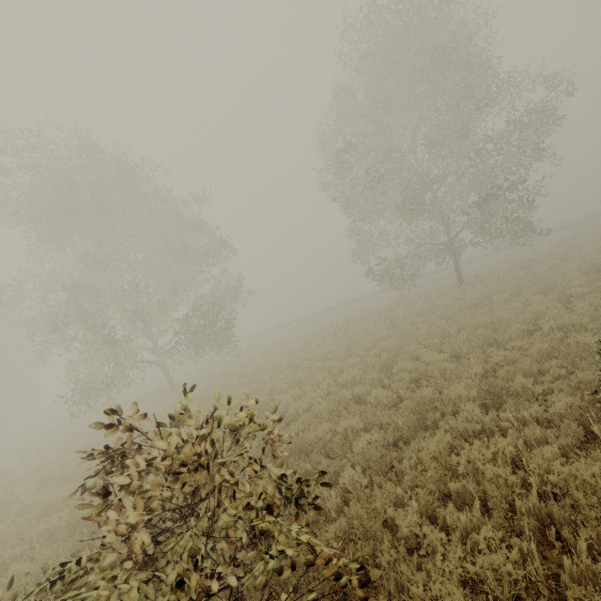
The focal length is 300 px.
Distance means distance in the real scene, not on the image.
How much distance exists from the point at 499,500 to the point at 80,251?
81.4 feet

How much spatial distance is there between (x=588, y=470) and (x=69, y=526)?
10244mm

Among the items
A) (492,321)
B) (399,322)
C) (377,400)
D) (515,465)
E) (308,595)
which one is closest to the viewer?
(308,595)

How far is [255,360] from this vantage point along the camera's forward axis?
69.9 ft

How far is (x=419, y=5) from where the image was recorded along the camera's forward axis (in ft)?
48.4

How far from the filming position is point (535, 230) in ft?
65.8

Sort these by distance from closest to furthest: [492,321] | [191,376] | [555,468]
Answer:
[555,468], [492,321], [191,376]

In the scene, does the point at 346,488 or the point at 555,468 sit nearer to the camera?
the point at 555,468

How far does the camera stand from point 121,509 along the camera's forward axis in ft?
9.44

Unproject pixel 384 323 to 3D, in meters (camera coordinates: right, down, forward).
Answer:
(5.03, 1.38, 18.00)

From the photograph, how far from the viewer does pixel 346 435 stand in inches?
286

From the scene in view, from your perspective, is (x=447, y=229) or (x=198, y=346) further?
(x=447, y=229)

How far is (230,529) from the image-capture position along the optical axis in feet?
11.1

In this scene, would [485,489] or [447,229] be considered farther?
[447,229]

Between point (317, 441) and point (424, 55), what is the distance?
2027 centimetres

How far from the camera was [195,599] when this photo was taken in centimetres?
232

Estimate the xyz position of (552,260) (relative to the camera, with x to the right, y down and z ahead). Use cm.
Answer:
(1535, -243, 1830)

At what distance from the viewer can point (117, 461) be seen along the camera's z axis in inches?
123

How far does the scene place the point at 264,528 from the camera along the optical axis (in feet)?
8.21

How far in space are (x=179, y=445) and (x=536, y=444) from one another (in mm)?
5552

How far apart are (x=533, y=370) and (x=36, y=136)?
81.3 ft

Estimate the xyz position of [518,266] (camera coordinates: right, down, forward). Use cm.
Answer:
(1510, -237, 2078)
